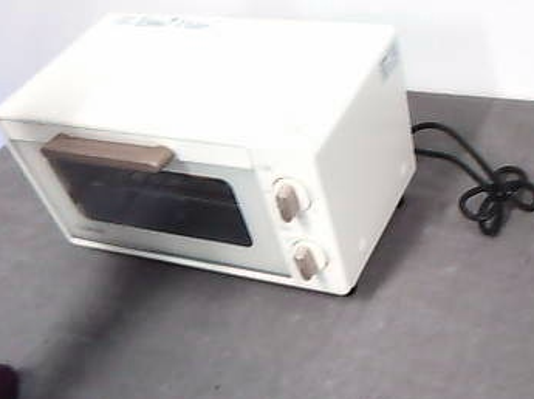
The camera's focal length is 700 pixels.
1. What's the range from the camera to the dark grey table @ x=482, y=361? A rough figure will do. Don't use digits.
twenty-six inches
2. What would the oven @ x=211, y=142 measure tip to tip? A rough figure will do. Don't use digits.
seventeen inches
3. How much distance lies between the oven @ x=211, y=142 and the dark grey table @ x=482, y=361, point to point? A rough figure will do. Don't use digits.
twelve inches
4. How wide should I open the fingers to get around the oven @ x=211, y=142? A rough figure will do. Don't use digits.
eleven inches
